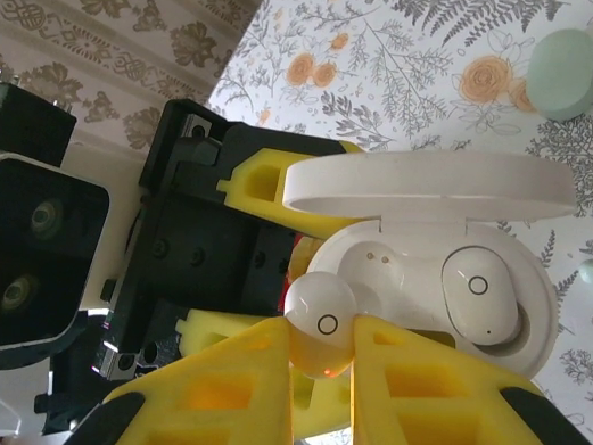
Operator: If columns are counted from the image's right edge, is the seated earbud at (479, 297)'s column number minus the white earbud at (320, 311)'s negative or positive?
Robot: Negative.
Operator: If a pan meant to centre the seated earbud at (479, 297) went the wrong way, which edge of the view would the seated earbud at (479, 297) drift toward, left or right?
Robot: Right.
